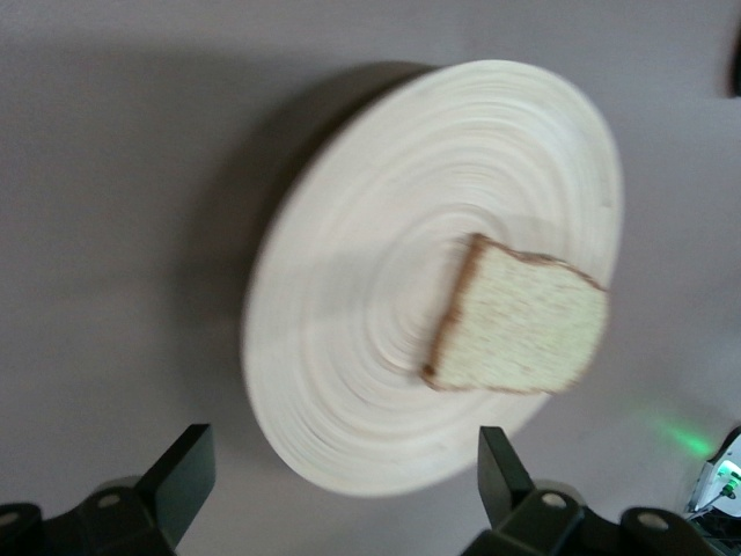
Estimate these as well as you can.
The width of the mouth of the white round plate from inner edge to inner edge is 11.4 inches.
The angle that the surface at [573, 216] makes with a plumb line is 72°.
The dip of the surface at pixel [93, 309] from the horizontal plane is 0°.
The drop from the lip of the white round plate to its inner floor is 1.1 inches.
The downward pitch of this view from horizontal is 52°.
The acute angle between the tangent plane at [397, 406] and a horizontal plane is 12°.
